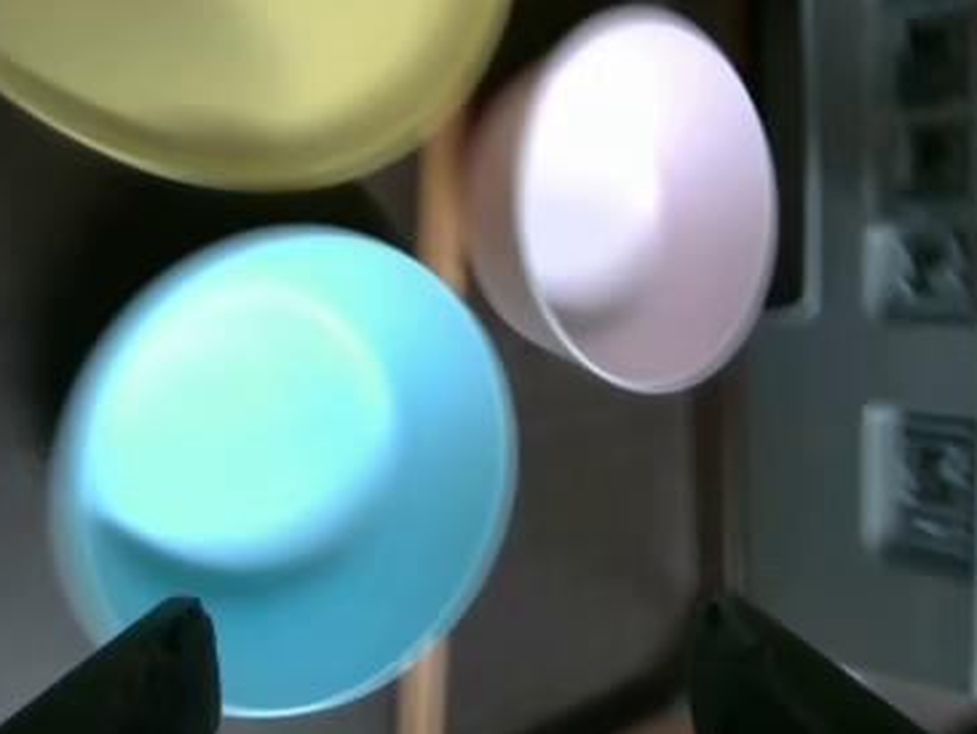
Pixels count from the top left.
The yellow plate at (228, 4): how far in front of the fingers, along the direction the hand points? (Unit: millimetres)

Approximately 186 mm

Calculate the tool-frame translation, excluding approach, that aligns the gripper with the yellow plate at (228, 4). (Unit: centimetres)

6.0 cm left, 4.8 cm up

